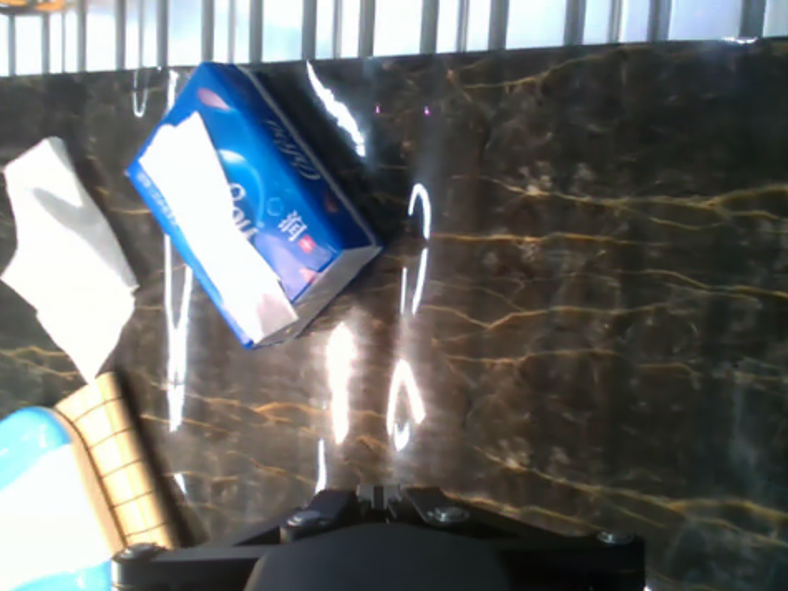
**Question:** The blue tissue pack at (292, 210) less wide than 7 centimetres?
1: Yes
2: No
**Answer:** 2

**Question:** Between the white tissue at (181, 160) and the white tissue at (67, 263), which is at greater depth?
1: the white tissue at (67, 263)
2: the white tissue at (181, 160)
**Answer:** 1

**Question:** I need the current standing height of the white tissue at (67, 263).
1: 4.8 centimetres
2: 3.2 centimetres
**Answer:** 2

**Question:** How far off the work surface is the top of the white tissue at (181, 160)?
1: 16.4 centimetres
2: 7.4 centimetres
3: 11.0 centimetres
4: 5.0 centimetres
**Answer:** 4

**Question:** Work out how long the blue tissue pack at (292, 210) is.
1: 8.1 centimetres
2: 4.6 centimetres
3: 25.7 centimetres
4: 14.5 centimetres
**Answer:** 4

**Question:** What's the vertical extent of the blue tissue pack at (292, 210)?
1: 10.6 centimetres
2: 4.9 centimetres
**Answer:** 2

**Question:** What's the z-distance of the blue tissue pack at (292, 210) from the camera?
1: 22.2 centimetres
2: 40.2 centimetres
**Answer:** 2

